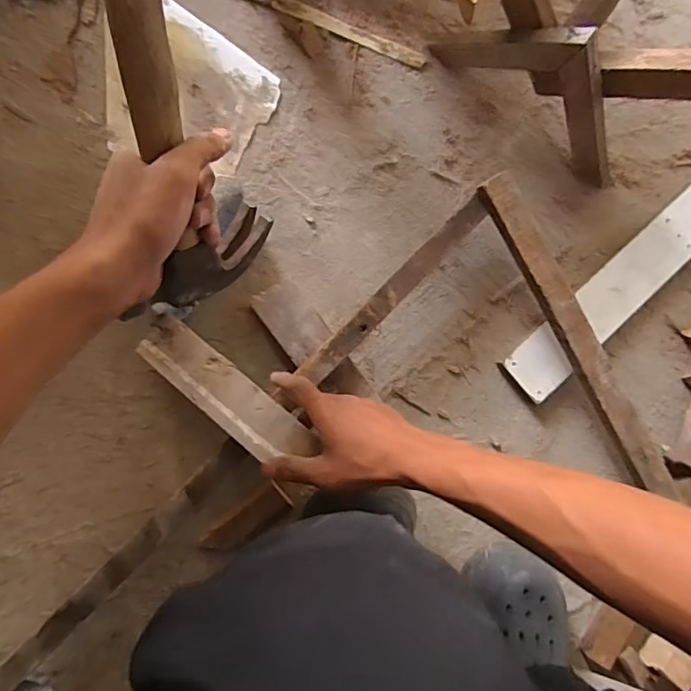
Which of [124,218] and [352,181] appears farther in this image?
[352,181]

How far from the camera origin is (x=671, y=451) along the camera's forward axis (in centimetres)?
61.0

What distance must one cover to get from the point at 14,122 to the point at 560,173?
24.02 inches

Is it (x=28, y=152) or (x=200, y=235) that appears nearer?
(x=200, y=235)

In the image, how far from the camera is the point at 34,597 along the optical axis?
0.497 m

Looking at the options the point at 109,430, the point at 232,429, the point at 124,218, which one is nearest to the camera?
the point at 124,218

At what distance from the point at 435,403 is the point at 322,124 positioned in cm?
34.0

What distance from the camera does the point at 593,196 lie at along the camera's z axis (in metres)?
0.620

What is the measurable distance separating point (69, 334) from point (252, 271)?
0.283 metres

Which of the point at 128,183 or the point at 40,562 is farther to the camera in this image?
the point at 40,562

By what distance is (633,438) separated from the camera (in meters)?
0.563

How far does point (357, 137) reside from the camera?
579mm

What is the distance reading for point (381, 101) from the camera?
58.2 centimetres

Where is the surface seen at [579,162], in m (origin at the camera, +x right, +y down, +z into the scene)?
(0.269, -0.210, 0.590)

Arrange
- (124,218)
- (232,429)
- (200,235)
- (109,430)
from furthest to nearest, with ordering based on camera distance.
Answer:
(109,430) → (232,429) → (200,235) → (124,218)

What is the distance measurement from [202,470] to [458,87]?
1.685 feet

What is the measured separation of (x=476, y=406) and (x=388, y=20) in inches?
17.95

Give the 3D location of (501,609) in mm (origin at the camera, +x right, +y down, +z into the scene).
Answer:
(157, 266, 521)

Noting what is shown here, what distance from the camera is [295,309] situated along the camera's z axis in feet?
1.766

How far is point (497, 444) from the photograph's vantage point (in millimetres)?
595

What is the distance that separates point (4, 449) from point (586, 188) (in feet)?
2.381

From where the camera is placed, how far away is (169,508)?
0.498 metres

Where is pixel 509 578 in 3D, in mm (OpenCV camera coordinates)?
(167, 238, 527)
